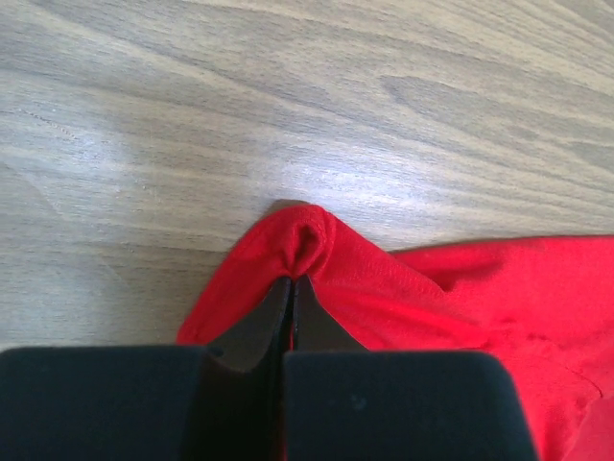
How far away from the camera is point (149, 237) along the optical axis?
0.435 feet

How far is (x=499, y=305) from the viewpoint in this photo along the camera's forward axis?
0.19 meters

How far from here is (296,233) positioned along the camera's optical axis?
14.6 cm

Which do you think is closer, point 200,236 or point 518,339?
point 200,236

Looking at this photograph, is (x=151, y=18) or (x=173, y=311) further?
(x=173, y=311)

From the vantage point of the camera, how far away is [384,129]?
0.503 feet

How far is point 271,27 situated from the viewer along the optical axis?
0.427ft

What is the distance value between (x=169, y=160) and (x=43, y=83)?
0.04 m

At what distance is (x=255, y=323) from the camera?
9.5 cm

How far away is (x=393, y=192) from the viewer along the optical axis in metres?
0.16

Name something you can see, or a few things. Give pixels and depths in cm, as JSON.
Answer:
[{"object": "red t-shirt", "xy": [403, 288], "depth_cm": 16.8}]

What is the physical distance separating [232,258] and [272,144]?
0.05m

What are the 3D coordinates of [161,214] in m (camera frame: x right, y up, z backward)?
(-0.052, 0.007, -0.132)

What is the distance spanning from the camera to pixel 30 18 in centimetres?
10.8

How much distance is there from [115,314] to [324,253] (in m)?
0.08

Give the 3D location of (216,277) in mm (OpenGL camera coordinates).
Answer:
(-35, -16, -143)

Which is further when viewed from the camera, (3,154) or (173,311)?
(173,311)

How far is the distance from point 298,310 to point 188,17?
0.328ft
